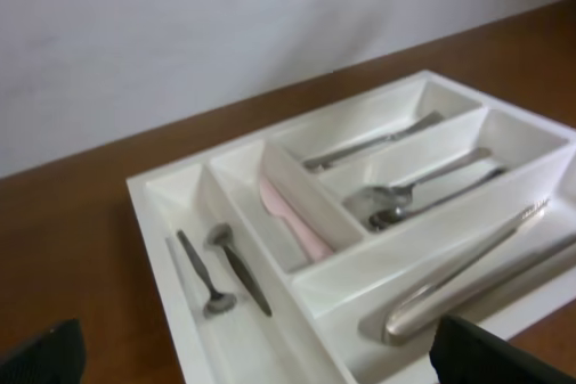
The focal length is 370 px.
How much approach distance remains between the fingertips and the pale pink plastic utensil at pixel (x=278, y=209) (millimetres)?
~308 millimetres

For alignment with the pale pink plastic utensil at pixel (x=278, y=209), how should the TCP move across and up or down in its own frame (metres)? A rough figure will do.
0.02 metres to the right / 0.12 metres down

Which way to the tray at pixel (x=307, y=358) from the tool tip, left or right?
Right

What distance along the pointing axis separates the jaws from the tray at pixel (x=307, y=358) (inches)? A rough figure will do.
~5 inches

